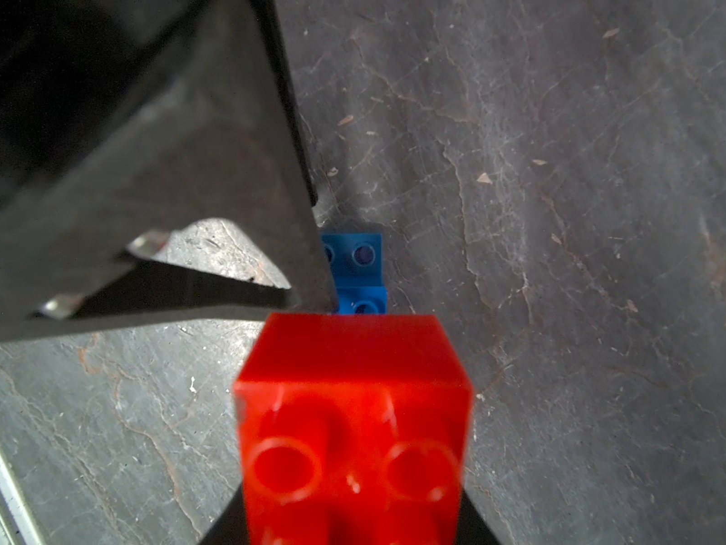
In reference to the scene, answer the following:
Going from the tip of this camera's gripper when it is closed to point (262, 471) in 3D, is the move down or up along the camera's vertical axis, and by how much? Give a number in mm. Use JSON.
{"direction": "up", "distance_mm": 17}

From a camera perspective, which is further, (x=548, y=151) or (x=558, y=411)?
(x=558, y=411)

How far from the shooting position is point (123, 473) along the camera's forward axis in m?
0.161

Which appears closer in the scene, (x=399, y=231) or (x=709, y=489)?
(x=399, y=231)

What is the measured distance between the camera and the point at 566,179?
0.456ft

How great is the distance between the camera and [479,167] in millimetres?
137

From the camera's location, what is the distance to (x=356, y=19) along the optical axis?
0.127 metres

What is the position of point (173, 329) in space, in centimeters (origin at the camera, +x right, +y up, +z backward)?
(-9.5, -2.6, -14.7)

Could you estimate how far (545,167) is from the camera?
0.453 feet

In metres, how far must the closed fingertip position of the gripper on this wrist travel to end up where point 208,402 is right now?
0.096

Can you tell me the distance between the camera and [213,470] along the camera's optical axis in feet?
0.528

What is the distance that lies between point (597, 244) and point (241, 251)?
0.164m

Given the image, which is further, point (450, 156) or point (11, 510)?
point (11, 510)

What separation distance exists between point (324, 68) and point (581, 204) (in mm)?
126

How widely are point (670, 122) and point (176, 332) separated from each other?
240 mm

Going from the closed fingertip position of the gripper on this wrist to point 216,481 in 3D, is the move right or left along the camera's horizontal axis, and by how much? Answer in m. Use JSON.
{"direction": "left", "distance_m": 0.074}

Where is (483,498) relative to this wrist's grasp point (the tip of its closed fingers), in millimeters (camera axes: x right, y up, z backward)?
(67, -61, -69)

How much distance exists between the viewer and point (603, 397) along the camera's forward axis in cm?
15.7

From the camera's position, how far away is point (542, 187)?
0.457 feet

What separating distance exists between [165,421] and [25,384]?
0.250 ft

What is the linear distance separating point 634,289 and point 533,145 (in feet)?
0.257

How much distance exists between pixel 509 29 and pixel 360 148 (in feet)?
0.249

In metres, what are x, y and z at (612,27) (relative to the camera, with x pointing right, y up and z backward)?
(0.103, 0.094, -0.129)

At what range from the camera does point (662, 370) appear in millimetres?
155

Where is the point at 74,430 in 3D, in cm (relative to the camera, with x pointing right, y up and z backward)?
(-15.5, -7.9, -15.6)
